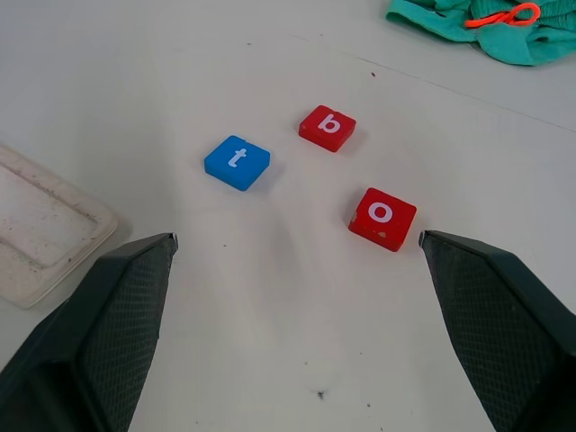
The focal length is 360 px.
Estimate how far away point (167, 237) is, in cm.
9.9
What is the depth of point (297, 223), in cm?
21.3
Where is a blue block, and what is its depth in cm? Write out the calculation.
Position in the image: (237, 162)
Edges: (213, 150), (260, 174)
Apparent size = √((260 - 213)² + (174 - 150)²) = 53 px
True size ≈ 3.5 cm
Depth = focal length · true size / apparent size = 360 · 3.5 / 53 = 23.8 cm
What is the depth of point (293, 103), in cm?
28.4
